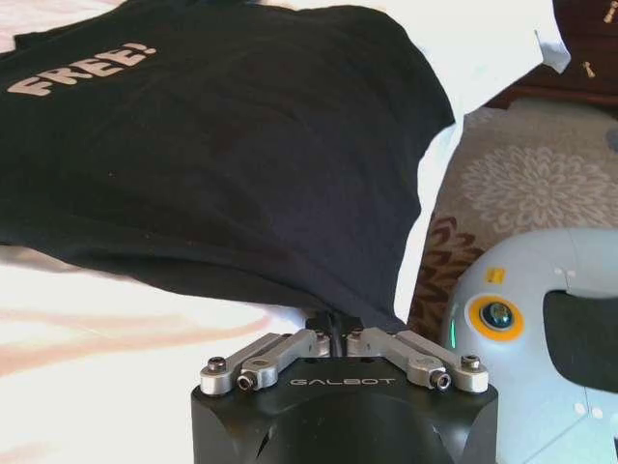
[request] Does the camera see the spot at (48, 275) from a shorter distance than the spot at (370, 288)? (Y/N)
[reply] Y
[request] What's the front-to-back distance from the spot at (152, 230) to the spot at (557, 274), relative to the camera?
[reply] 374 millimeters
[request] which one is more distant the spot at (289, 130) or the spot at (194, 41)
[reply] the spot at (194, 41)
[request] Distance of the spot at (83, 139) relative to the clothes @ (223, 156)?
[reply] 122 millimeters
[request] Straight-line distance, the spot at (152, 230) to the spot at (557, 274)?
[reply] 646 millimeters
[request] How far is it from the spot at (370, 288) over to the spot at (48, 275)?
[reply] 243 millimeters
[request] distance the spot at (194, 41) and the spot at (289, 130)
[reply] 225 millimeters
